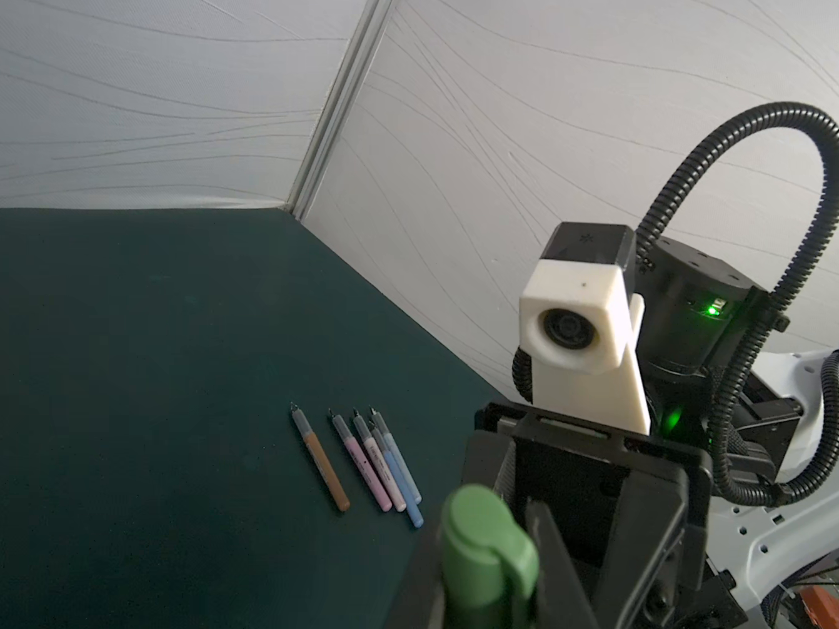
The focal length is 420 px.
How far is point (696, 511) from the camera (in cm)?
16.0
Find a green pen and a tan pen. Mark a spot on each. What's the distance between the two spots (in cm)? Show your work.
Green pen: at (491, 556), depth ≈ 6.7 cm
Tan pen: at (299, 417), depth ≈ 43.2 cm
Gap across the image ≈ 20.4 cm
Depth gap = 43.2 - 6.7 = 36.5 cm
Distance = sqrt(gap across the image^2 + depth gap^2) = sqrt(20.4^2 + 36.5^2) = 41.8 cm
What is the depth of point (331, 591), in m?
0.333
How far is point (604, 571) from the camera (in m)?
0.132
